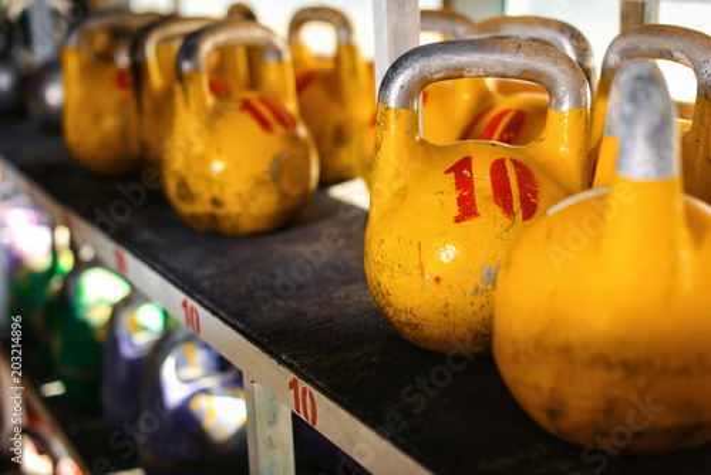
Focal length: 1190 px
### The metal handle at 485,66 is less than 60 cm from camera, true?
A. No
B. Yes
A.

